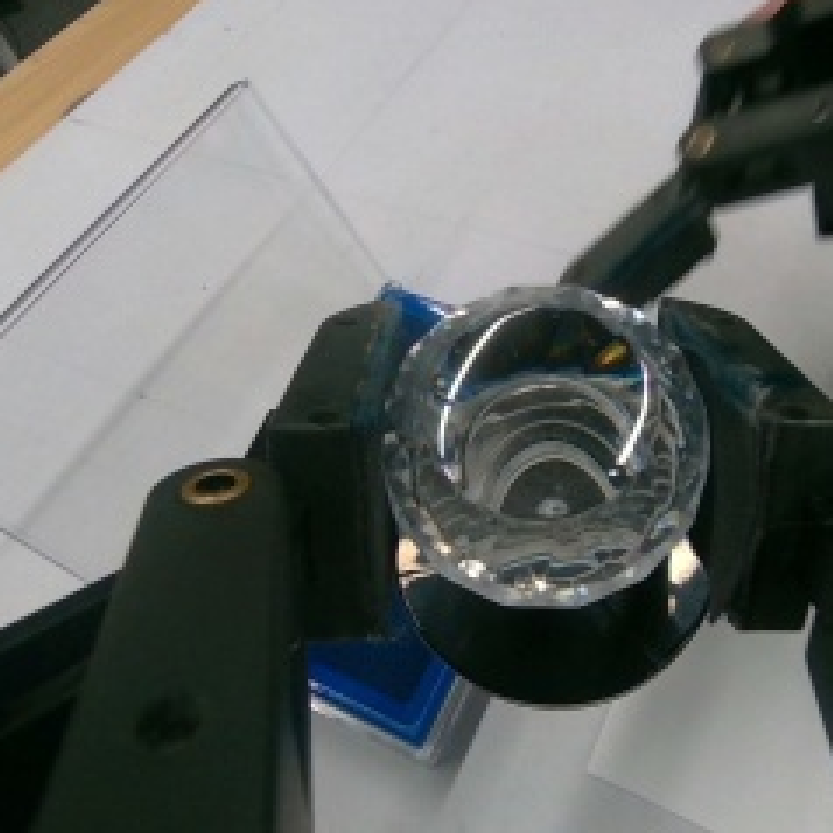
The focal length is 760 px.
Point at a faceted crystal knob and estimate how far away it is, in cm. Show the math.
Pixel: (544, 456)
Edge pixels: (547, 288), (547, 603)
Apparent size = 603 - 288 = 315 px
Actual size: about 3.9 cm
Distance = focal length * actual size / apparent size = 760 * 3.9 / 315 = 9.4 cm
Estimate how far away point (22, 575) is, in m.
0.241
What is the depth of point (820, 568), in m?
0.082
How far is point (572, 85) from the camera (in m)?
0.355
